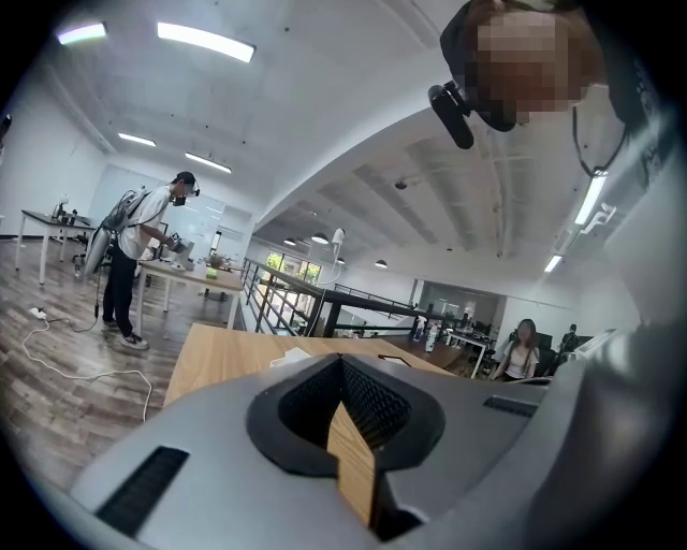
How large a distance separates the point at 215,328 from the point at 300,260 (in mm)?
5561

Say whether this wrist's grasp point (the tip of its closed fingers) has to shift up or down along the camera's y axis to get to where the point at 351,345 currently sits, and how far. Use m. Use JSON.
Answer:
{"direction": "down", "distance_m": 0.350}

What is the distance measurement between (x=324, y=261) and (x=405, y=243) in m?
3.244

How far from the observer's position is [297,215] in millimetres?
6151

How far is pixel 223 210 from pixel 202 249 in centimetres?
124.8

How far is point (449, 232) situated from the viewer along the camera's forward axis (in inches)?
173.30

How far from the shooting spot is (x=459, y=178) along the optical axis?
237.9 cm

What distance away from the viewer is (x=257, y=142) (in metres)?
2.868

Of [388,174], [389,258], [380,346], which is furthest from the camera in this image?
[389,258]

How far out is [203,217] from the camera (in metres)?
3.483

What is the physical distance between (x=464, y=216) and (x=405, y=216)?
1.592m

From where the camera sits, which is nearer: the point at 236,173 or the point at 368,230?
the point at 236,173

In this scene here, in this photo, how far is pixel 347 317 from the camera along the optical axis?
648.8cm

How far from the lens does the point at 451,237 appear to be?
464.5 centimetres

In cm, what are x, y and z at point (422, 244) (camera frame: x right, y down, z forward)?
(314.2, -118.8, 573.3)

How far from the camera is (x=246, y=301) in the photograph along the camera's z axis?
9.826ft

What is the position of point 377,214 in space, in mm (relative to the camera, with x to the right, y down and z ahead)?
(1165, -1911, 4806)

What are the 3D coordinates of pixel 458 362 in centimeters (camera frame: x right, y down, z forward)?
(294.2, 215.7, 319.8)

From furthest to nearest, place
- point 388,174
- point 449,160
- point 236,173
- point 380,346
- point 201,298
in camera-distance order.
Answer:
point 236,173
point 388,174
point 201,298
point 449,160
point 380,346

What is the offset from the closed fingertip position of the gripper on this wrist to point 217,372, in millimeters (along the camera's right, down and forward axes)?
(-338, 208, 227)

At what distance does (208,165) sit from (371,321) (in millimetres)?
7376

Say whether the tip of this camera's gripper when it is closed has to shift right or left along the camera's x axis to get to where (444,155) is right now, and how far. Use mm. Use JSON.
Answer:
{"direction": "right", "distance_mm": 1735}

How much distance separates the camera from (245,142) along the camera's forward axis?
9.402 ft

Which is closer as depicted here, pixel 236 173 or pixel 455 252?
pixel 236 173

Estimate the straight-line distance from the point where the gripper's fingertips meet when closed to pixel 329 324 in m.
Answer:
1.036

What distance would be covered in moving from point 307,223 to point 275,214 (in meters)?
3.100
